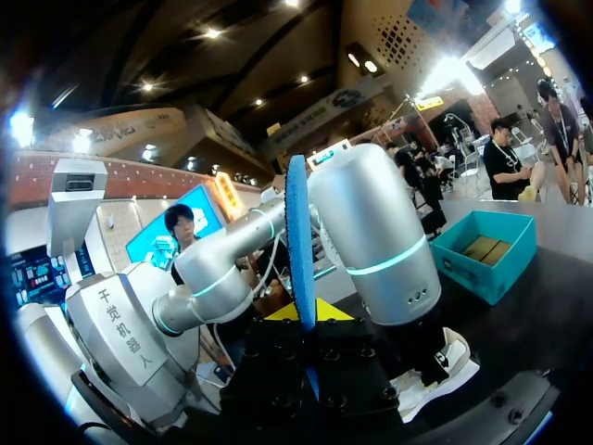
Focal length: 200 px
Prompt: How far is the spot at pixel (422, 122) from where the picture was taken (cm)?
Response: Close to 480.9 centimetres.

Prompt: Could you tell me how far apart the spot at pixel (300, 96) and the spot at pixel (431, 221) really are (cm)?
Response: roughly 560.2 centimetres

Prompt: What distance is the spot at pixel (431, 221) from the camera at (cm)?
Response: Roughly 211.4 centimetres.

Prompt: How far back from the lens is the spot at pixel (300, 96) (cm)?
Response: 534.0 centimetres or so.

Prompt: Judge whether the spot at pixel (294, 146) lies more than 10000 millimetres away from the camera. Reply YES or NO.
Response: NO

